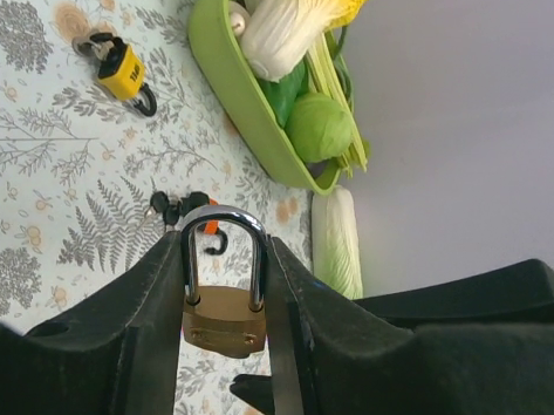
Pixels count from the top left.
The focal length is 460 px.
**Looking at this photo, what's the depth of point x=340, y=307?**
Seen from the camera, point x=340, y=307 lies at a depth of 9.0 cm.

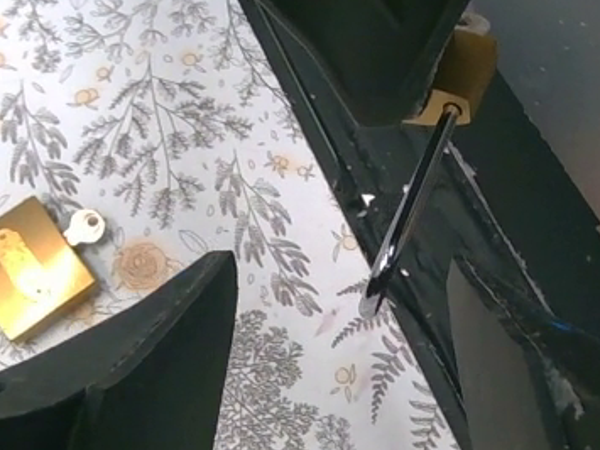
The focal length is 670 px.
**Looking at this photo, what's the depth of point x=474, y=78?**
Seen from the camera, point x=474, y=78 lies at a depth of 16.2 cm.

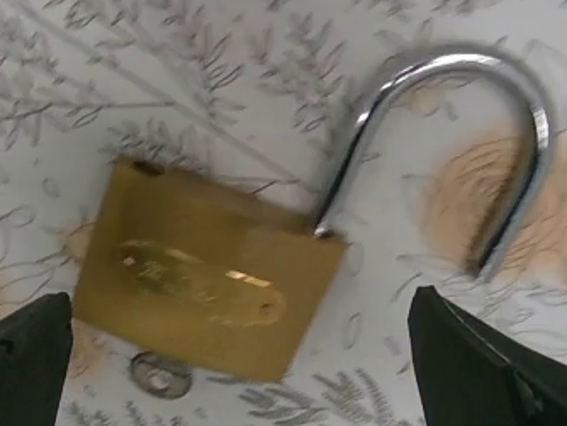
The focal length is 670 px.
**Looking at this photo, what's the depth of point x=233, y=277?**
Seen from the camera, point x=233, y=277 lies at a depth of 17.9 cm.

